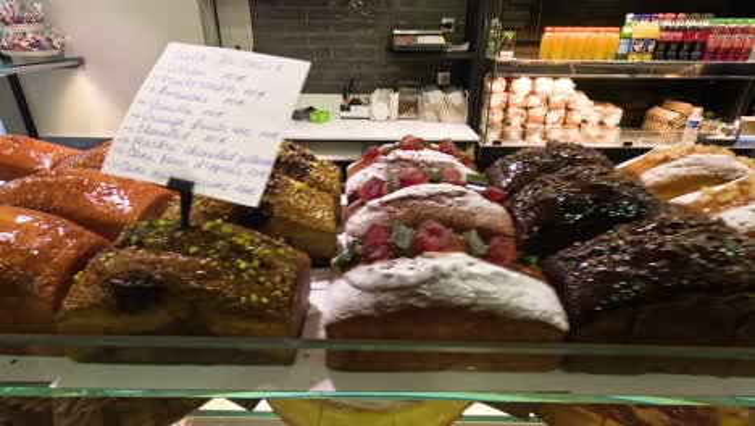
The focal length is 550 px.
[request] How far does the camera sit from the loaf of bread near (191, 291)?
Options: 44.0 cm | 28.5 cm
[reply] 44.0 cm
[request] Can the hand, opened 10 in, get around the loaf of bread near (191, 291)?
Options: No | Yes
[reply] Yes
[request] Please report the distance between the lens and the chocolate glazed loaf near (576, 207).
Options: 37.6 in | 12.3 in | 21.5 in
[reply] 21.5 in
